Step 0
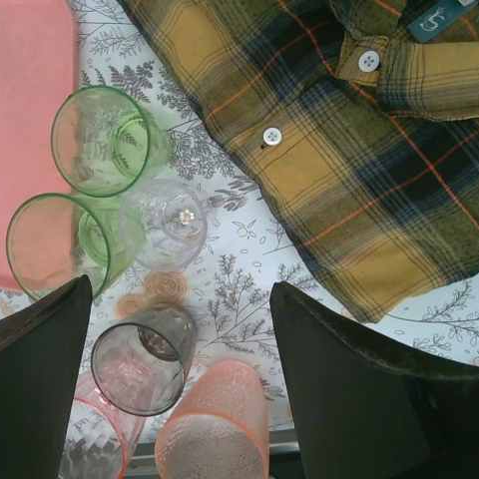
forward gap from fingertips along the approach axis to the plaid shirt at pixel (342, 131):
5.5 inches
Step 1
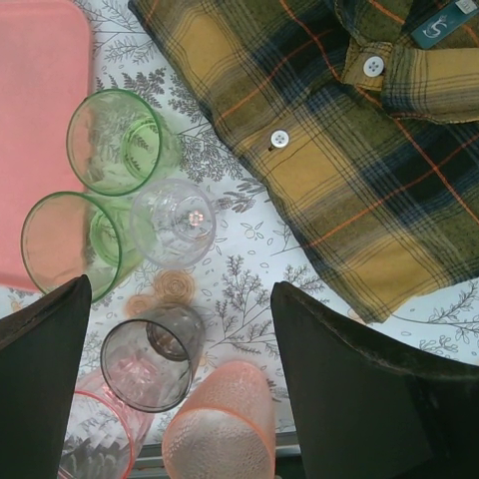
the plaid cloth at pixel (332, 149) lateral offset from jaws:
4.1 inches to the right
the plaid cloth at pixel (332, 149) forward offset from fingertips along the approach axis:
5.5 inches
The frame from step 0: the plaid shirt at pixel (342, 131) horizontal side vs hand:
right
